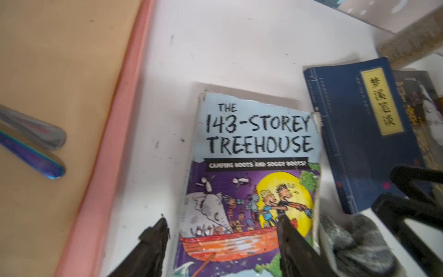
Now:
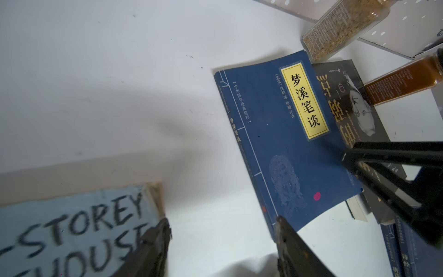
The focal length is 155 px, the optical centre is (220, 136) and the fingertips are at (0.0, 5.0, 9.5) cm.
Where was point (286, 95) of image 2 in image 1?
[364, 95]
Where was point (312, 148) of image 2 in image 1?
[385, 143]
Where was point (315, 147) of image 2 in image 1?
[389, 143]
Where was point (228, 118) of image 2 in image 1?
[313, 106]
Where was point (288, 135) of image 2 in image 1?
[364, 129]
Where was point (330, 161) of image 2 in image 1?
[402, 158]
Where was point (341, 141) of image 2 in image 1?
[415, 143]
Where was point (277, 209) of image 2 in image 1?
[351, 187]
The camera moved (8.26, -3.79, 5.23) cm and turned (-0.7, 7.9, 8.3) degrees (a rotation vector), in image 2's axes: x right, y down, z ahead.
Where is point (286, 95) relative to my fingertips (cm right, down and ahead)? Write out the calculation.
In image 1: (364, 95)
Lens distortion: small
Without the rotation = (364, 95) rotated by (0.7, -7.9, -8.3) degrees = (323, 80)
Shift in x = 323 − 286 = 37 px
Pixels from centre = 323 − 220 = 103 px
Depth = (focal length × move right − pixels from centre × move ahead) / shift = (155 × 8.26 − 103 × 5.23) / 37 = (1280.3 − 538.69) / 37 = 741.61 / 37 = 20.0 cm
Right of the camera ≈ 8.5 cm
Down from the camera ≈ -4.9 cm
From the fingertips = (right, down, depth) − fingertips = (8.5, -4.9, 20.0) − (0.0, 5.0, 9.5) = (8.5, -9.9, 10.5) cm
Would closing now pinch that exact spot? no
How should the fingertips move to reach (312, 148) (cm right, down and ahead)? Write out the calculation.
In image 1: (385, 143)
Lens distortion: small
Without the rotation = (385, 143) rotated by (0.7, -7.9, -8.3) degrees = (344, 121)
Shift in x = 344 − 312 = 32 px
Pixels from centre = 344 − 220 = 124 px
Depth = (focal length × move right − pixels from centre × move ahead) / shift = (155 × 8.26 − 124 × 5.23) / 32 = (1280.3 − 648.52) / 32 = 631.78 / 32 = 19.7 cm
Right of the camera = (x − centre x) × depth / focal length = (312 − 220) × 19.7 / 155 = 11.7 cm
Down from the camera = (y − centre y) × depth / focal length = (148 − 136) × 19.7 / 155 = 1.5 cm
From the fingertips = (right, down, depth) − fingertips = (11.7, 1.5, 19.7) − (0.0, 5.0, 9.5) = (11.7, -3.5, 10.2) cm
Would closing now pinch that exact spot? no
